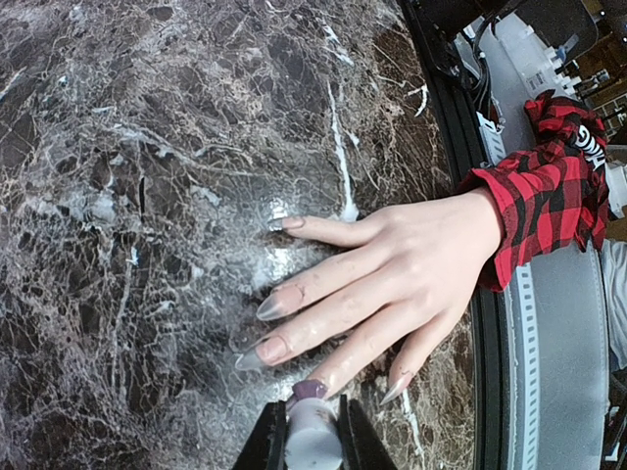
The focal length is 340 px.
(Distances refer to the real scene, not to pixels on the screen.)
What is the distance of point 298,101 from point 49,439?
22.4 centimetres

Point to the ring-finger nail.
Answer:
[311,391]

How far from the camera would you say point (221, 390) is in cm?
13.6

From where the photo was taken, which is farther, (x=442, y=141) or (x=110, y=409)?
(x=442, y=141)

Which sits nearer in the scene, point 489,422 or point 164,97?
point 164,97

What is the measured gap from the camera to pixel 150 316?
130mm

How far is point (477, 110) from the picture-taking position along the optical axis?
33.5 centimetres

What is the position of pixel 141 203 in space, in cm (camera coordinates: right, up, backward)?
(-7.4, 1.5, -14.0)

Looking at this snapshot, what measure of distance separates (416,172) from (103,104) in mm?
211

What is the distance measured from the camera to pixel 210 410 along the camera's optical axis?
0.131 meters

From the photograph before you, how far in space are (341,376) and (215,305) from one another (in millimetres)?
64

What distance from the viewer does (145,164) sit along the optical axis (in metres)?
0.145

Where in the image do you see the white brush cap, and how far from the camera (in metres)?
[313, 439], 0.068 metres

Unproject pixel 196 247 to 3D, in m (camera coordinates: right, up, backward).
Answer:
(-0.050, -0.005, -0.148)

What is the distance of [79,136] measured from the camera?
13.0 cm

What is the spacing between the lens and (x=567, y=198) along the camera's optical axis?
336 millimetres

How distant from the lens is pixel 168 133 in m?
0.154

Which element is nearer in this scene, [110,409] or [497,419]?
[110,409]

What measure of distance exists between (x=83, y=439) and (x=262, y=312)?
0.096 m
